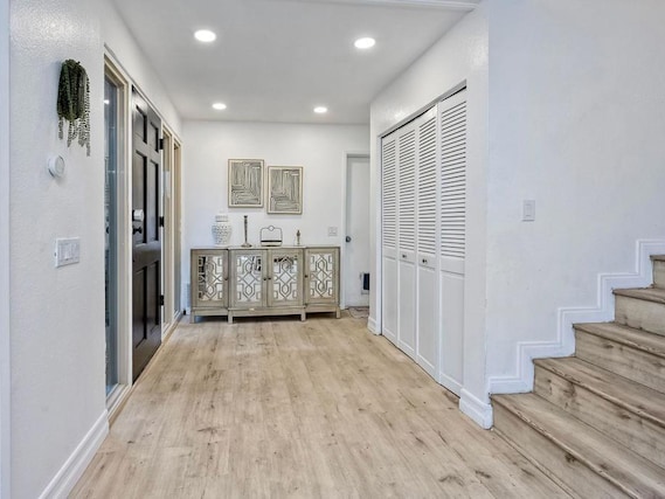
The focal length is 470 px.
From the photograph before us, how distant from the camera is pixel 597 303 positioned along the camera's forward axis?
2.57 m

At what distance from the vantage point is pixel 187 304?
5650 millimetres

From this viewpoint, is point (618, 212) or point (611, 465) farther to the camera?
point (618, 212)

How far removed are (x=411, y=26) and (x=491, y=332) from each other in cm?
194

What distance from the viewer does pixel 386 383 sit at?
3239 mm

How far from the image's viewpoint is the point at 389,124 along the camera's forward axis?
4177 millimetres

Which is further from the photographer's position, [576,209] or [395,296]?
[395,296]

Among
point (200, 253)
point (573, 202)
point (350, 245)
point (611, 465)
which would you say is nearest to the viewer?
point (611, 465)

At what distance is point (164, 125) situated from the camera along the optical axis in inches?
173

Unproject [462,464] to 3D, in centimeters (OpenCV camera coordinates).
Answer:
(59, 97, 213)

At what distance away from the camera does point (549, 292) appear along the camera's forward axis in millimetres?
2549

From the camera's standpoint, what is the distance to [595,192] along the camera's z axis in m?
2.55

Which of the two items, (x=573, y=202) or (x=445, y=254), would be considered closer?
(x=573, y=202)

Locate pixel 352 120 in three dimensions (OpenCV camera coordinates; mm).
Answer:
(241, -1545, 5702)

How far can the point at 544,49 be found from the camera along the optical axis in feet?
8.22

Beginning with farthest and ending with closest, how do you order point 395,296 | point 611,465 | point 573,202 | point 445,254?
point 395,296 > point 445,254 > point 573,202 > point 611,465

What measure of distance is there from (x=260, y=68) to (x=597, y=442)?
3.38m

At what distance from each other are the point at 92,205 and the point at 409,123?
8.03 ft

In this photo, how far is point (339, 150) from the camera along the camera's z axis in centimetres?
593

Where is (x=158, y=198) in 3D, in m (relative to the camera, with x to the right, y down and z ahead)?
(-1.50, -0.44, 4.14)

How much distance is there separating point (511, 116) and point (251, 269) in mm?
3414

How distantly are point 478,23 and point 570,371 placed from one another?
190 cm

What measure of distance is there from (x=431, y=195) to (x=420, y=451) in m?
1.73
